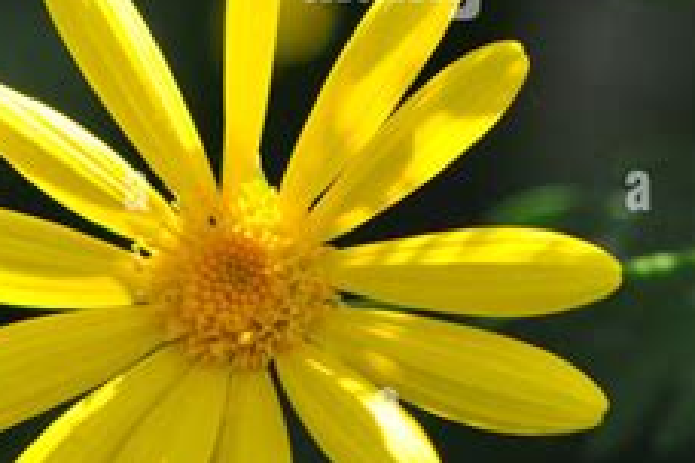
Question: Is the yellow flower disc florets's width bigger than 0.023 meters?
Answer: No

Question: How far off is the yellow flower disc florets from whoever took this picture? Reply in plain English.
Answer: It's about 0.318 meters away.

